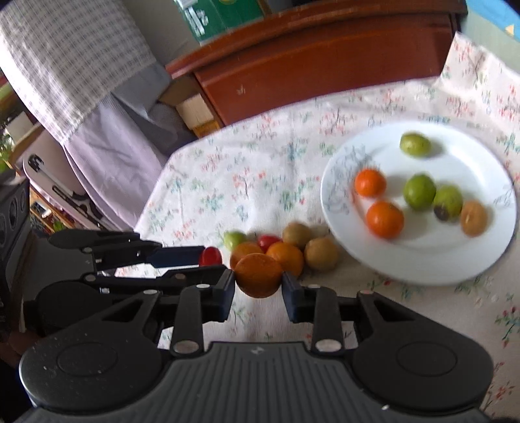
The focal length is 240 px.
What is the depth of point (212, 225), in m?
0.296
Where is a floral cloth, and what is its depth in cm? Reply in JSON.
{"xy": [252, 176], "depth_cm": 31.7}
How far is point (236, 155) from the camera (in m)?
0.372
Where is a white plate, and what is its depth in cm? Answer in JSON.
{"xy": [432, 252], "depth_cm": 15.4}
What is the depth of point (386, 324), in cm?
6.1
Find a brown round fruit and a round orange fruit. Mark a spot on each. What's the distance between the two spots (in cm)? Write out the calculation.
Brown round fruit: at (322, 254), depth ~ 18.3 cm
Round orange fruit: at (257, 273), depth ~ 13.9 cm
Difference across the image ~ 5.1 cm
Depth difference = 18.3 - 13.9 = 4.4 cm
Straight-line distance = sqrt(difference across the image**2 + depth difference**2) = sqrt(5.1**2 + 4.4**2) = 6.7 cm
